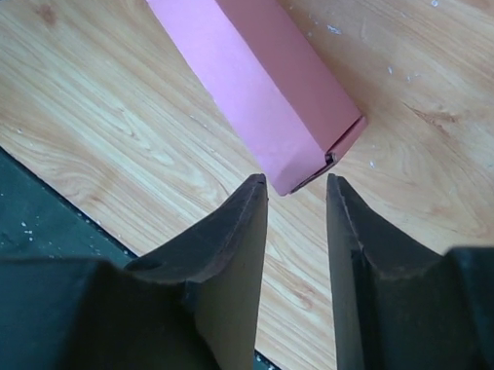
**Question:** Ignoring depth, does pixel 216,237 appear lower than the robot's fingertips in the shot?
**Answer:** Yes.

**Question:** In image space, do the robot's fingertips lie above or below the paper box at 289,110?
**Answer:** In the photo, the robot's fingertips are below the paper box at 289,110.

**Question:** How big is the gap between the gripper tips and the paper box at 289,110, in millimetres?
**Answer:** The separation between the fingertips and the paper box at 289,110 measures 31 mm.

